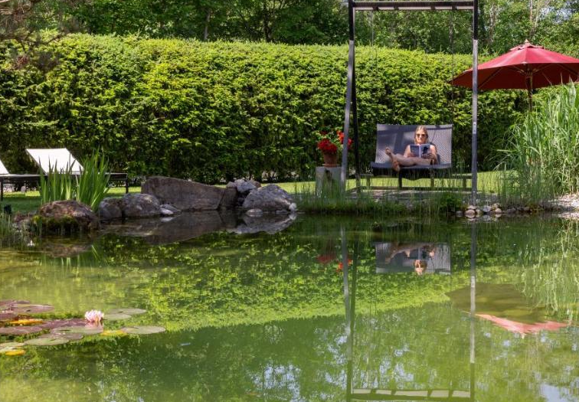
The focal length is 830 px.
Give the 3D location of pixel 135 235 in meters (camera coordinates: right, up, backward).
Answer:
(-1.51, -0.34, -8.35)

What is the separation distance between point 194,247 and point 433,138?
5.16 metres

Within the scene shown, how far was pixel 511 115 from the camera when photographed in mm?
15689

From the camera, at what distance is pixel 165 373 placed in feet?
12.0

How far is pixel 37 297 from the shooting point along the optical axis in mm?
5216

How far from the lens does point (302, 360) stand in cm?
389

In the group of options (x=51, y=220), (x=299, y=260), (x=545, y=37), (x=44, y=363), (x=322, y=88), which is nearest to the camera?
(x=44, y=363)

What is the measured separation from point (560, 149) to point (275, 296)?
21.3ft

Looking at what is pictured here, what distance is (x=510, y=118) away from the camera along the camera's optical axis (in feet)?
51.6

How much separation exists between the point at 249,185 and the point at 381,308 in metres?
6.53

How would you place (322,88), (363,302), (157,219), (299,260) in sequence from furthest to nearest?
(322,88) → (157,219) → (299,260) → (363,302)

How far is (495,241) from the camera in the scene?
7656mm

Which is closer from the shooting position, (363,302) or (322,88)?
(363,302)

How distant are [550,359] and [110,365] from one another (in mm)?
1992

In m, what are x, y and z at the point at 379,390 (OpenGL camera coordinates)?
(0.37, -0.78, -3.44)

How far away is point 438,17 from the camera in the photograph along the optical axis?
22.4 m

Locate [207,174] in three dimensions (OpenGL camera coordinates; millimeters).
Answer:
(-1272, 421, -13085)

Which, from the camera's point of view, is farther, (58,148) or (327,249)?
(58,148)

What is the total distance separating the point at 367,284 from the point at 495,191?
5.69 meters

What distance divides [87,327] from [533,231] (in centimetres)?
528

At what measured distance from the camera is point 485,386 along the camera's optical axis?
3440 millimetres

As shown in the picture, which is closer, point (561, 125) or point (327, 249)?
point (327, 249)

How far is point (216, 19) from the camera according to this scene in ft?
75.9
